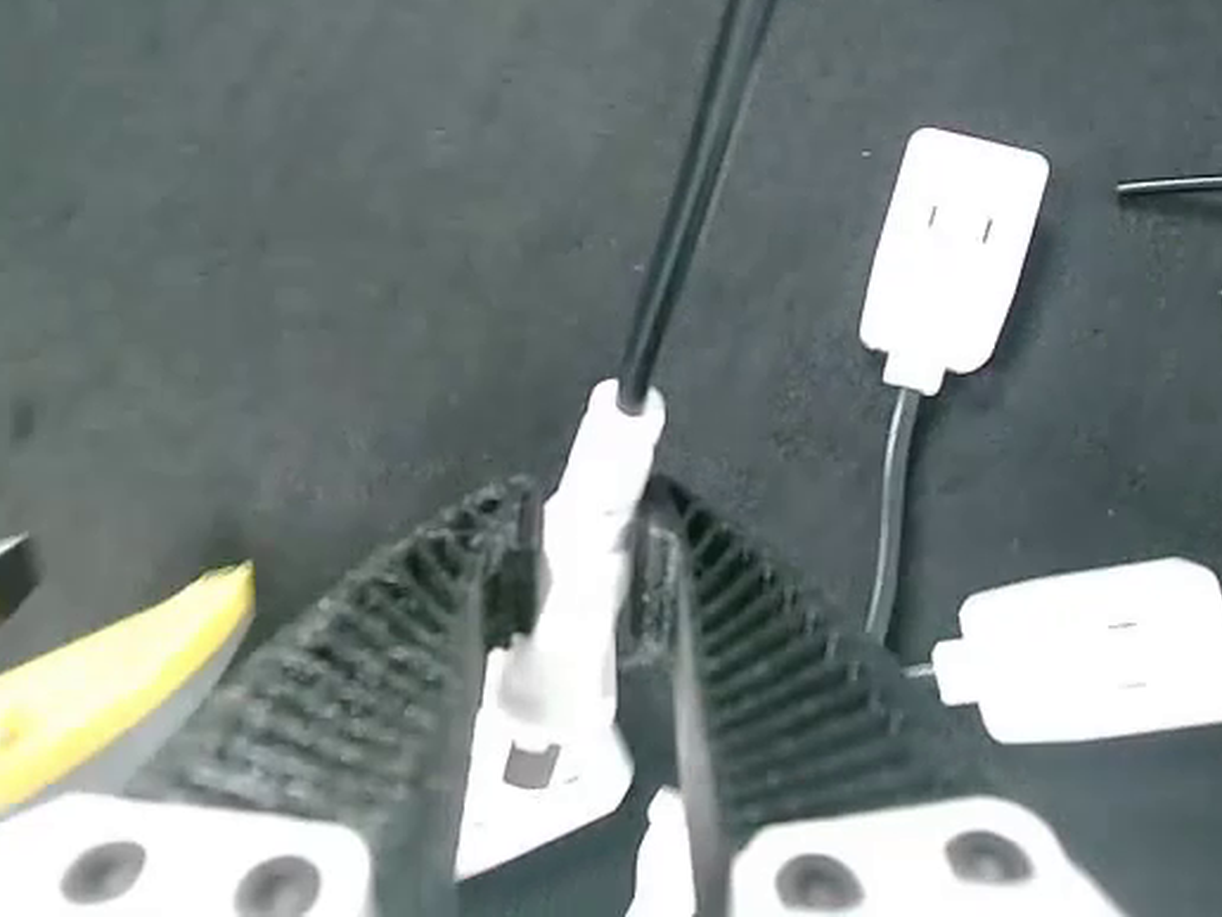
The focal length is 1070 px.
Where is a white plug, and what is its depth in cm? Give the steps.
Location: (967, 200)
Edge pixels: (913, 388), (983, 140)
Size in the image = √((983 - 913)² + (388 - 140)²) = 258 px
Actual size ≈ 5.5 cm
Distance from the camera = focal length · actual size / size in the image = 1070 · 5.5 / 258 = 22.8 cm
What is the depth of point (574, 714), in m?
0.132
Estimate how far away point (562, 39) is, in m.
0.266
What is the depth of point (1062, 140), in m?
0.241
